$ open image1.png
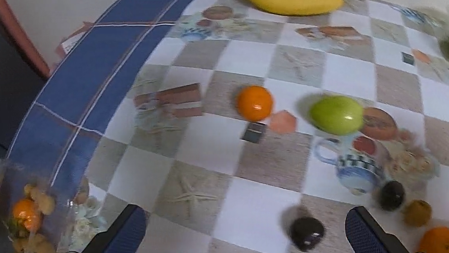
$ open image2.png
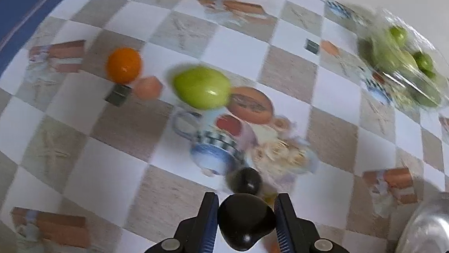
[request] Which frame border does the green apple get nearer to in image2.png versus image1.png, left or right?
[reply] left
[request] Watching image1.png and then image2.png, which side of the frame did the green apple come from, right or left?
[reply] right
